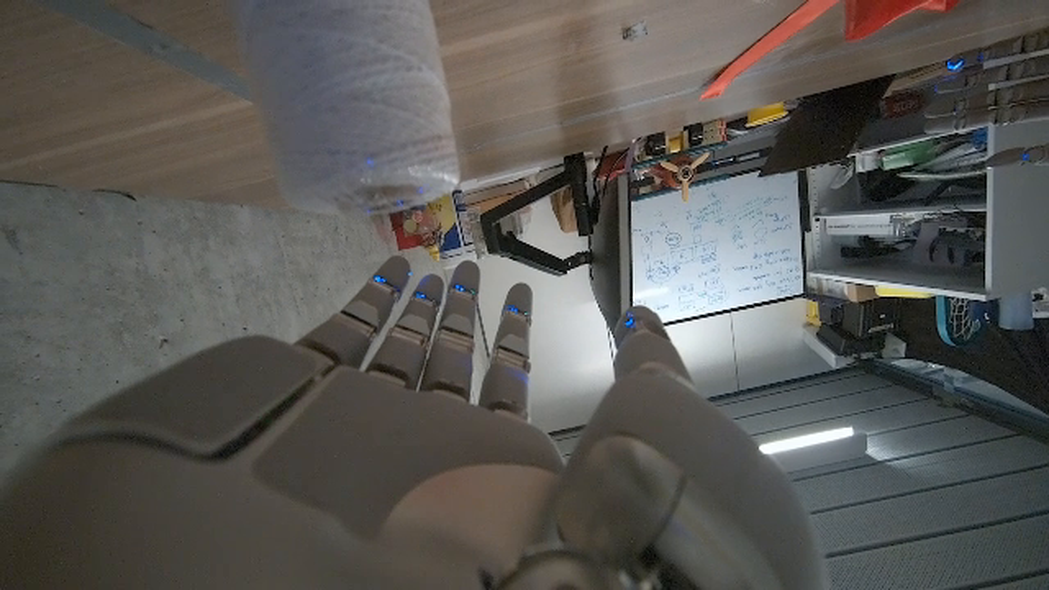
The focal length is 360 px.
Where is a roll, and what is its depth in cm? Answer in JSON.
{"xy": [348, 89], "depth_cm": 8.3}
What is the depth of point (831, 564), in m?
1.450
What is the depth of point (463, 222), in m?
1.044
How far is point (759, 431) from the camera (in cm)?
226.0
